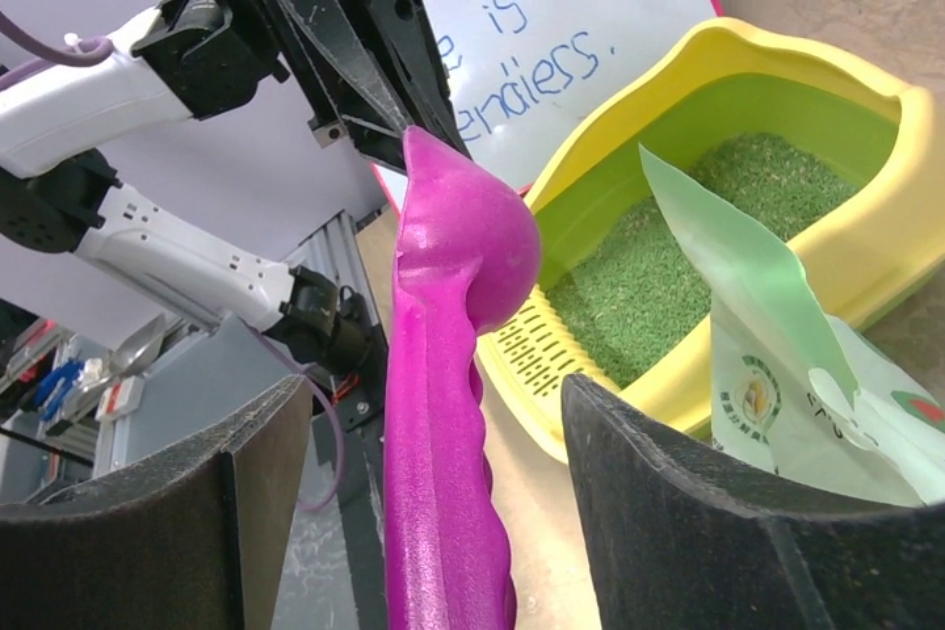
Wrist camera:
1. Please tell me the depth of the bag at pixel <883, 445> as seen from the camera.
approximately 7.5 inches
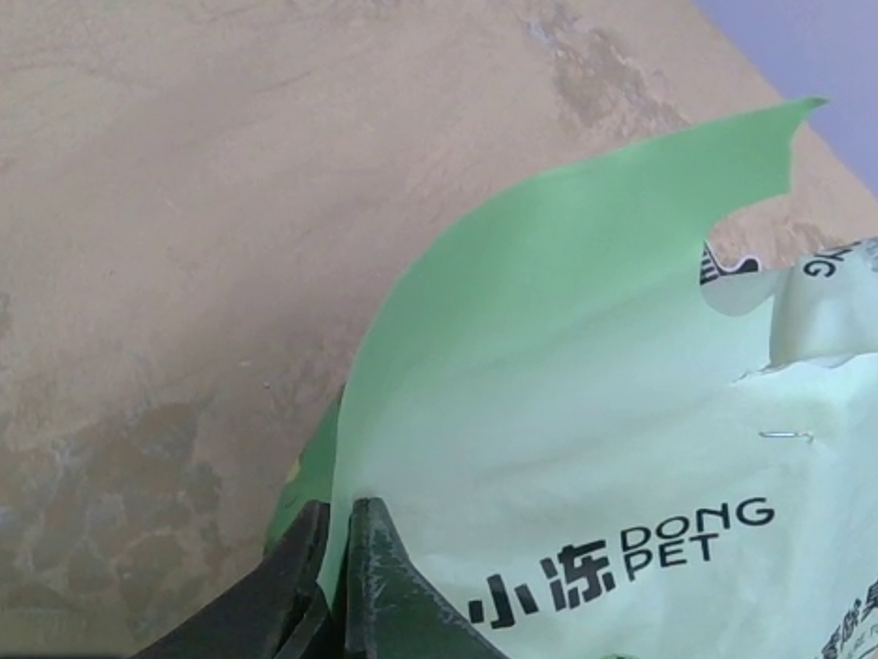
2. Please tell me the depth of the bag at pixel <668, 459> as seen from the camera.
approximately 6.6 inches
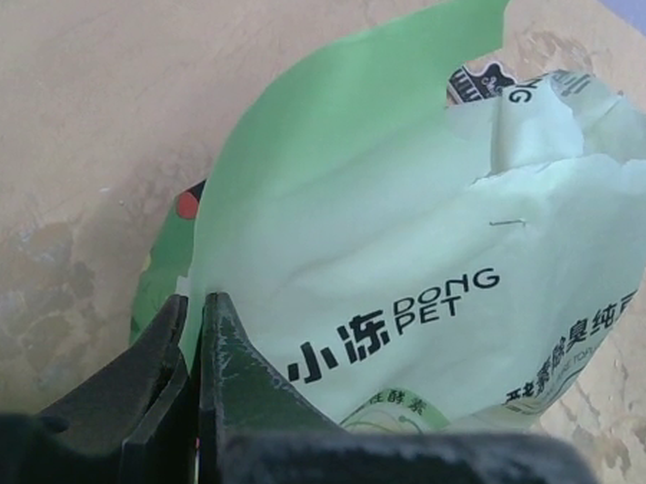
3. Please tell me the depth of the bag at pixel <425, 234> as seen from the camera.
approximately 6.4 inches
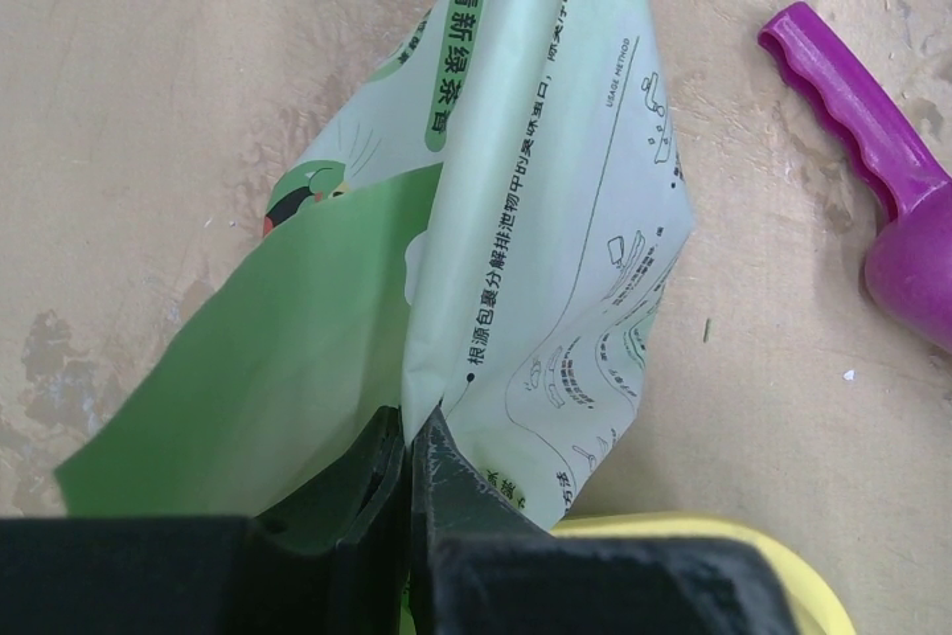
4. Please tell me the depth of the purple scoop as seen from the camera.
approximately 9.6 inches
